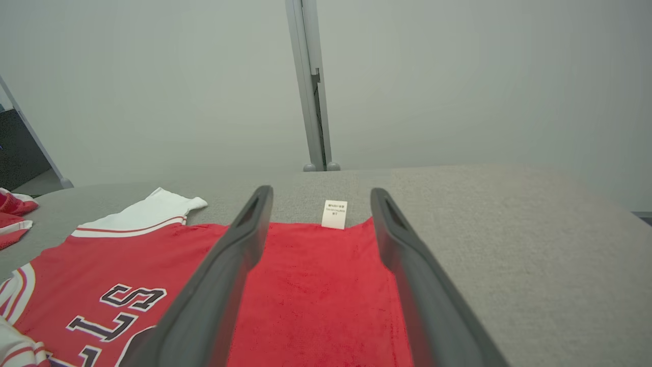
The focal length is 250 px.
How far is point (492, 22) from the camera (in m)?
0.505
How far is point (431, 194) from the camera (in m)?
0.331
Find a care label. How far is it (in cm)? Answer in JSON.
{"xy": [333, 218], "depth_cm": 27.4}
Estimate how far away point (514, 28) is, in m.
0.502
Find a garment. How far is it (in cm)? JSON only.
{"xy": [87, 298], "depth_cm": 23.3}
